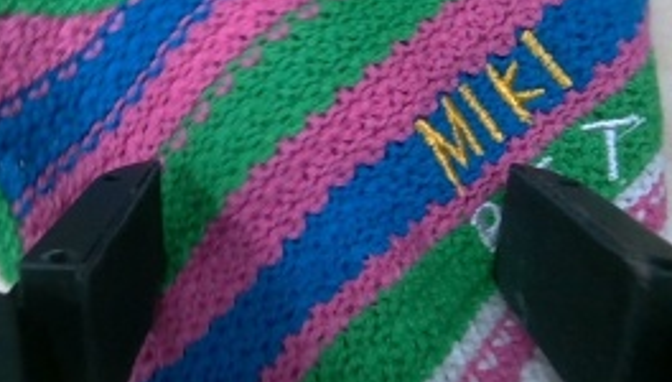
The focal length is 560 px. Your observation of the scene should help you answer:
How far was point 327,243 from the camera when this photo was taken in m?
0.086

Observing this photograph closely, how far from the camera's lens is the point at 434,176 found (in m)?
0.091

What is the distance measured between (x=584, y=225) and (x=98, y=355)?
0.061 m

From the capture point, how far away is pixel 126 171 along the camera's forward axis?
0.268ft

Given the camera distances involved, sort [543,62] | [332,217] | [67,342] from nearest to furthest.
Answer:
[67,342]
[332,217]
[543,62]

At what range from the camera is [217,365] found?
0.284 feet

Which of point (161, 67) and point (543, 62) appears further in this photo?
point (543, 62)

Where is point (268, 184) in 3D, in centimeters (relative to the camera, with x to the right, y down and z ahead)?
(-1.1, -0.1, 8.6)

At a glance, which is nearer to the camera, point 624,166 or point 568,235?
point 568,235

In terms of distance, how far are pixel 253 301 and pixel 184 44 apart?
43mm

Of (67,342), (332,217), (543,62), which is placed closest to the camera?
(67,342)

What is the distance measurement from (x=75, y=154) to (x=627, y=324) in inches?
3.29

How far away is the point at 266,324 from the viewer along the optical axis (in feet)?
0.280

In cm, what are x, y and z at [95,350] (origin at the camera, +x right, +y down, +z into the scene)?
(-2.8, 1.8, 6.2)

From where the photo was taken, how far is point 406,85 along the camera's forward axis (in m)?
0.090

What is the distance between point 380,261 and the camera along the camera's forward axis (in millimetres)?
87

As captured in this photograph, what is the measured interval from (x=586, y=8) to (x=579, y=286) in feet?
0.183

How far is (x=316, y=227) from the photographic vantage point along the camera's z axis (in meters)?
0.086

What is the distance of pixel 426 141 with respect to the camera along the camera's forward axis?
90 mm

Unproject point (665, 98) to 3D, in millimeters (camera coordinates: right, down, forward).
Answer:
(75, -22, 133)

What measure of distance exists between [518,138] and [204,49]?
0.177 feet
